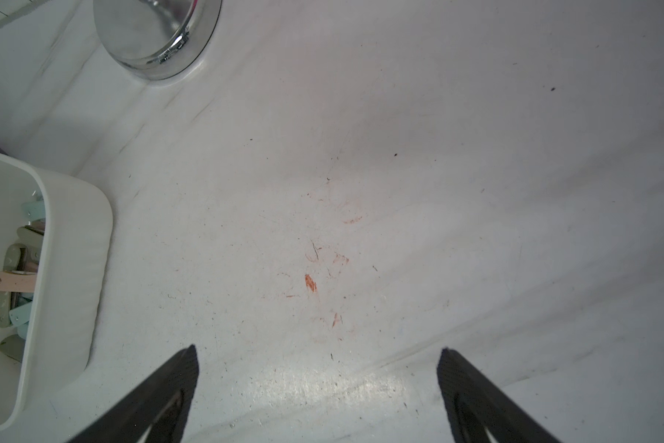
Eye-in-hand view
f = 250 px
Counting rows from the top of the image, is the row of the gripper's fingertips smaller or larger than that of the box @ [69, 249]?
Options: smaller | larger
larger
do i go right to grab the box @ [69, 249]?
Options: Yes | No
No
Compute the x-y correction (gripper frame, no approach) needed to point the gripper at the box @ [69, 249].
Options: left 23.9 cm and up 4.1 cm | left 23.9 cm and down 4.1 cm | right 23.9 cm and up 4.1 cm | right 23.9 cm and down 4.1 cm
left 23.9 cm and down 4.1 cm
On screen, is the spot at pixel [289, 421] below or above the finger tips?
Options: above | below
below
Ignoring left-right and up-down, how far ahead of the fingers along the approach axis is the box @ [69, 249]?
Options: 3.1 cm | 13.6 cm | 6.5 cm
13.6 cm
